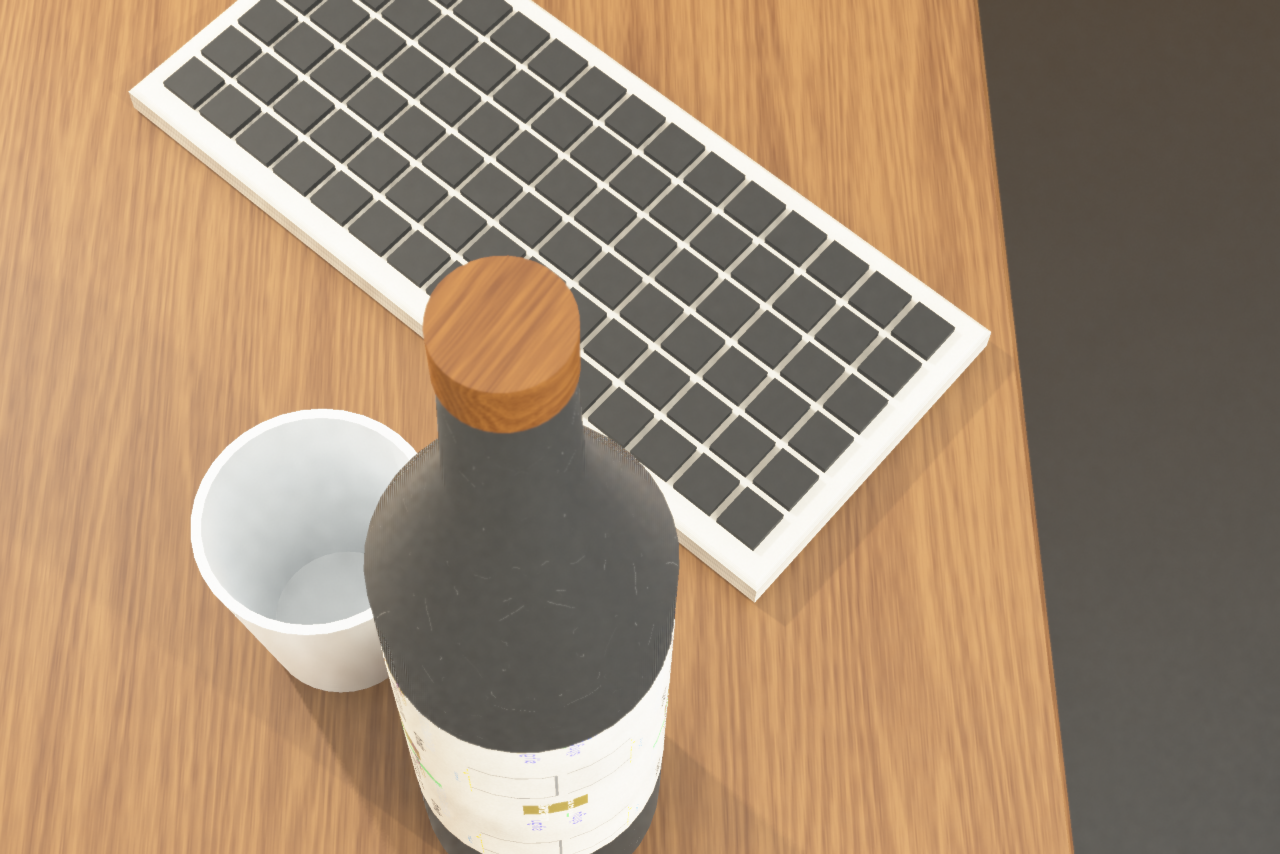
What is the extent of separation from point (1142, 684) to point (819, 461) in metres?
0.961

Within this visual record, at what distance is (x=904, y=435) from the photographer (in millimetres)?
716

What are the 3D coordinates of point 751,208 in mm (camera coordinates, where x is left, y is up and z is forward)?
(-40, 78, 740)

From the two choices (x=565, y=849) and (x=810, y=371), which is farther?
(x=810, y=371)

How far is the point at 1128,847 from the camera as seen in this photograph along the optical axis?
5.002 ft

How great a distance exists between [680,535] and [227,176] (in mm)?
217

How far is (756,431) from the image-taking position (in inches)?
27.59

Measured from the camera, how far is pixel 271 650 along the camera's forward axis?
639 mm

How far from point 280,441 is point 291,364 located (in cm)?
10.1

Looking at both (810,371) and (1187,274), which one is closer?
(810,371)

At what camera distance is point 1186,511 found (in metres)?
1.646

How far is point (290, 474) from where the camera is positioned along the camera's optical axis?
648 millimetres

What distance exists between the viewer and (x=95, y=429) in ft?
2.348

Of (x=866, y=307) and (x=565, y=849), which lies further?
(x=866, y=307)

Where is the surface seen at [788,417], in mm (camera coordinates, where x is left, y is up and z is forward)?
(-51, 3, 703)

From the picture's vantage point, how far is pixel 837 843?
0.656 metres

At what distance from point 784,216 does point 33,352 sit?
0.271m
